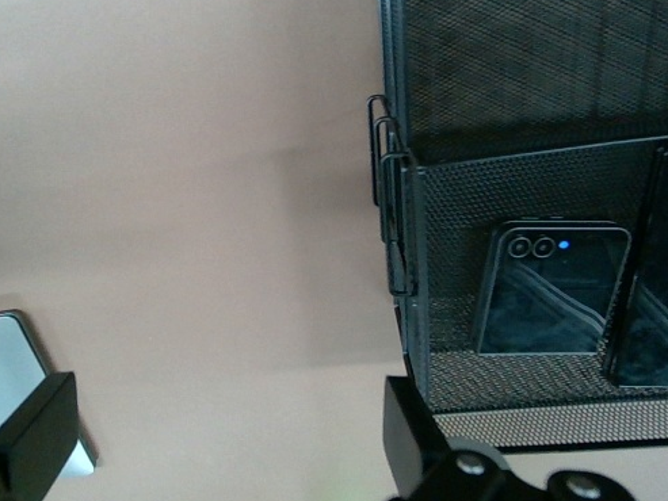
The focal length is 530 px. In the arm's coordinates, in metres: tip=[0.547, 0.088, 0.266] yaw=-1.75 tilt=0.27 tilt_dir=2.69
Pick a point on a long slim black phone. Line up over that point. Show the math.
Long slim black phone: pixel (663, 264)
Spot straight below the gripper: (277, 149)
Gap right in the image ≈ 0.218 m
Gap up in the image ≈ -0.025 m
Image right, in the arm's axes = (cos(yaw), sin(yaw)) = (cos(-1.75), sin(-1.75)) = (-0.178, -0.984)
Image up, in the arm's axes = (-sin(yaw), cos(yaw)) = (0.984, -0.178)
Move = gap right * image right + gap up * image up = 0.218 * (-0.178, -0.984) + (-0.025) * (0.984, -0.178) = (-0.063, -0.210) m
New position = tip + move = (0.547, 0.088) + (-0.063, -0.210) = (0.484, -0.122) m
Distance to move = sqrt((-0.063)^2 + (-0.210)^2) = 0.219 m
Lined up to begin with (within 0.02 m)? 0.219 >= 0.02, so no
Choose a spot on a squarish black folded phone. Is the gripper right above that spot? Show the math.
Squarish black folded phone: pixel (548, 289)
Spot straight below the gripper: (277, 149)
Gap right in the image ≈ 0.159 m
Gap up in the image ≈ -0.040 m
Image right, in the arm's axes = (cos(yaw), sin(yaw)) = (cos(-1.75), sin(-1.75)) = (-0.178, -0.984)
Image up, in the arm's axes = (-sin(yaw), cos(yaw)) = (0.984, -0.178)
Move = gap right * image right + gap up * image up = 0.159 * (-0.178, -0.984) + (-0.040) * (0.984, -0.178) = (-0.068, -0.149) m
New position = tip + move = (0.547, 0.088) + (-0.068, -0.149) = (0.479, -0.061) m
Distance to move = sqrt((-0.068)^2 + (-0.149)^2) = 0.164 m
Lined up (within 0.02 m)? 0.164 >= 0.02, so no
